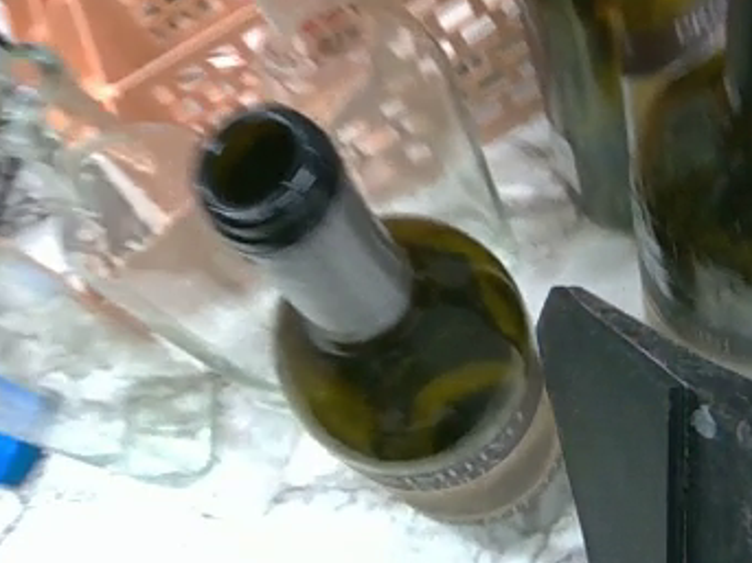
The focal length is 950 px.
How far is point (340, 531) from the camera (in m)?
0.43
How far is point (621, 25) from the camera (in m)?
0.31
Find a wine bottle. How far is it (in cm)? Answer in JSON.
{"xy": [404, 351], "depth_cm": 24.2}
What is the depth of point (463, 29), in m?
0.42
